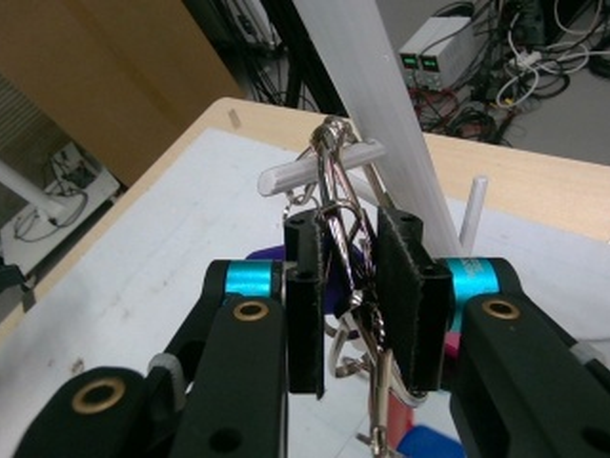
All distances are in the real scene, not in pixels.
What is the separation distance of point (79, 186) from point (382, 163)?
2.342 m

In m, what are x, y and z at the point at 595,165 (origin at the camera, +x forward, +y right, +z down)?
(0.329, 0.233, -0.051)

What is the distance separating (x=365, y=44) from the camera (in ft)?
0.382

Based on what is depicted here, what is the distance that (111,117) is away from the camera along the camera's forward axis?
175.9 cm

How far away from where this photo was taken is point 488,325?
2.51 inches

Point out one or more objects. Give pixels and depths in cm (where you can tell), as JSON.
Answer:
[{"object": "post", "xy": [384, 115], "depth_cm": 13.1}, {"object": "metal key ring", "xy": [332, 170]}]

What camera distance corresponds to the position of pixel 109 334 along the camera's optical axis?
45.3 centimetres

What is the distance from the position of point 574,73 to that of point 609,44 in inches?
5.24

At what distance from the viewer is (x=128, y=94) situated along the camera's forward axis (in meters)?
1.761

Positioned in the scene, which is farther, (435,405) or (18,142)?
(18,142)

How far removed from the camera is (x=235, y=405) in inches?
1.95

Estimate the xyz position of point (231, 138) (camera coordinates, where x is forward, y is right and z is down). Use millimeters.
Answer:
(585, -103, -128)

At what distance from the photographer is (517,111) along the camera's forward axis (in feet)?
4.088

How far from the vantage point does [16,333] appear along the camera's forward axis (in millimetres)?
547

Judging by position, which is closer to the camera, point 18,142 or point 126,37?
point 126,37

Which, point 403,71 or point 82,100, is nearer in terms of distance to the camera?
point 403,71

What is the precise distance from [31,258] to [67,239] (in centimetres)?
20.3

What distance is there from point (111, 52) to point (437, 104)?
128.5cm
